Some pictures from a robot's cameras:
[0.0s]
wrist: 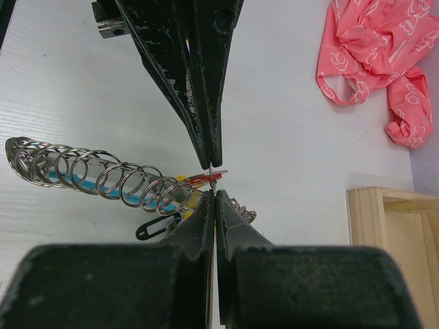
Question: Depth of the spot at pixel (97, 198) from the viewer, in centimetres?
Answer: 26 cm

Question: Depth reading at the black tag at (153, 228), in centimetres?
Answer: 28 cm

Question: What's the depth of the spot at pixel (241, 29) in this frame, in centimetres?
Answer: 40 cm

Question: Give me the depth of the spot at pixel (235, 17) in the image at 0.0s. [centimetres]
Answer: 10 cm

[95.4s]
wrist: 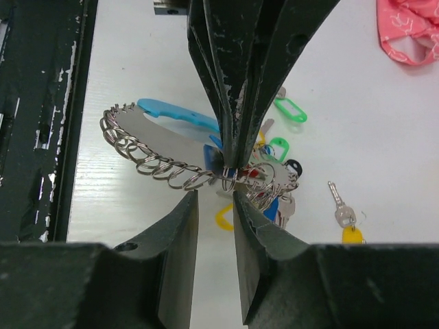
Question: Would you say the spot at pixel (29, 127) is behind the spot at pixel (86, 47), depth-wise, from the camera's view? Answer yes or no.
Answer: no

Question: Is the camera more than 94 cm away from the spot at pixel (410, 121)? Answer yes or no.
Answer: no

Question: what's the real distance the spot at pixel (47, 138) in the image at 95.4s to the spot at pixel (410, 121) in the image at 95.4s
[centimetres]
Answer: 46 cm

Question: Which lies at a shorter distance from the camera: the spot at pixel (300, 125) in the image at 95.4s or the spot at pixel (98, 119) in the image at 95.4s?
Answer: the spot at pixel (98, 119) in the image at 95.4s

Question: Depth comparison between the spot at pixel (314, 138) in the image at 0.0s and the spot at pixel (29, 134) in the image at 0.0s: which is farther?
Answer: the spot at pixel (314, 138) in the image at 0.0s

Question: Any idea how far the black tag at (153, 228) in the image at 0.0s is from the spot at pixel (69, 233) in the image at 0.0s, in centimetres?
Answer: 8 cm

